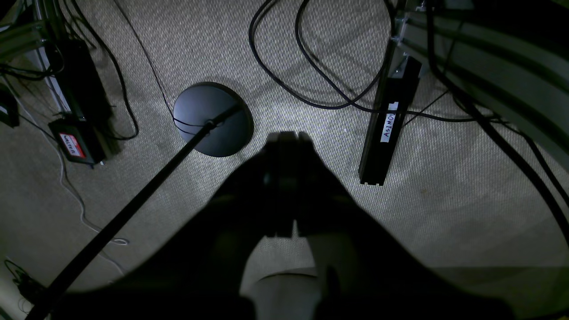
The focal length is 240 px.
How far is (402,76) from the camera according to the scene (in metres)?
0.601

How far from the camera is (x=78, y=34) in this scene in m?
0.710

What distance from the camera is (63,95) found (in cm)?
72.6

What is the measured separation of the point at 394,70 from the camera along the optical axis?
1.960ft

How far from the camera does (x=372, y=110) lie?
68.4cm

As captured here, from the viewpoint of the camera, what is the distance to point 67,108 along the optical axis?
0.753m

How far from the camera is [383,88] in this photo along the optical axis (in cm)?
63.0

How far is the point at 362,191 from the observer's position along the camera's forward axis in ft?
2.692
